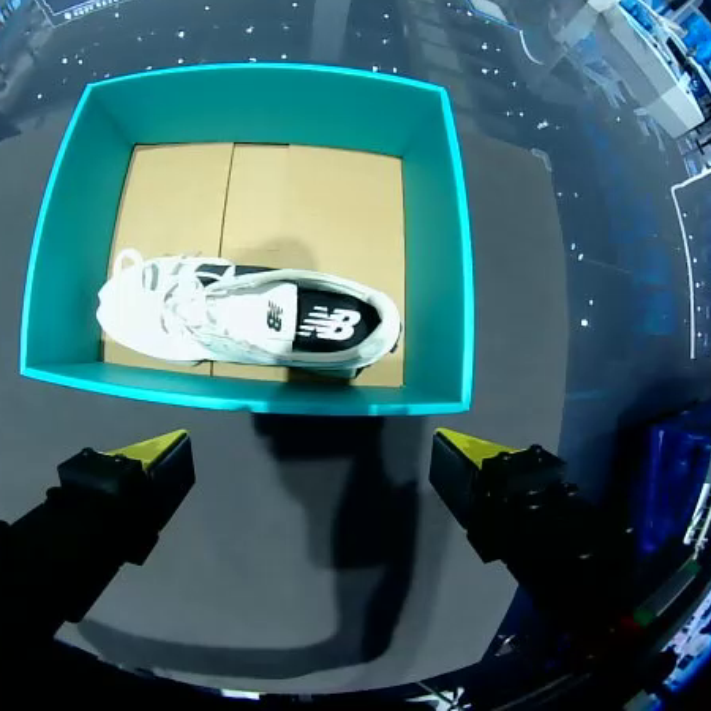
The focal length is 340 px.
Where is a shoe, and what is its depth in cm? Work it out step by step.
Location: (176, 308)
Edges: (245, 362), (253, 267)
Span in pixels = √((253 - 245)² + (362 - 267)²) = 95 px
Actual span ≈ 7.7 cm
Depth = focal length × actual span / span in pixels = 340 × 7.7 / 95 = 27.6 cm
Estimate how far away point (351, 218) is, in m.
0.375
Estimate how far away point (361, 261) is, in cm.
37.2
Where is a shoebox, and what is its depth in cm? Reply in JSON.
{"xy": [324, 169], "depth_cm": 37.8}
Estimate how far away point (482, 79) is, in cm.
43.0
